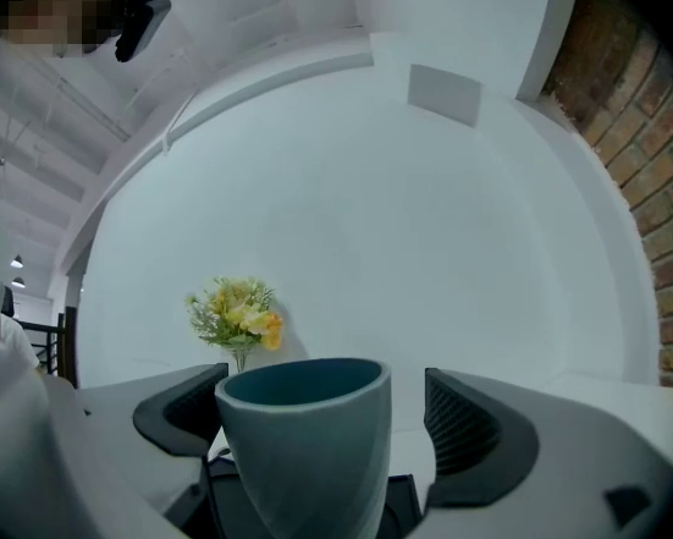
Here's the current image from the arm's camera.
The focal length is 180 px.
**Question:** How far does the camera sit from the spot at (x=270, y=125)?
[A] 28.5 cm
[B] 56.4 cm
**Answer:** B

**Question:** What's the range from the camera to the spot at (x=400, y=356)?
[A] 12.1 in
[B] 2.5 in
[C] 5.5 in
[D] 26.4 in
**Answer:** A

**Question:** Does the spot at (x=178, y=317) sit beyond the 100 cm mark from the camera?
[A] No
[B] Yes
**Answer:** A

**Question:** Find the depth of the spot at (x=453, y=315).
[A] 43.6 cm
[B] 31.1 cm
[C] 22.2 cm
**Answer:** B

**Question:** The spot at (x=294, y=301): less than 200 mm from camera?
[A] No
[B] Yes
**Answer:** A

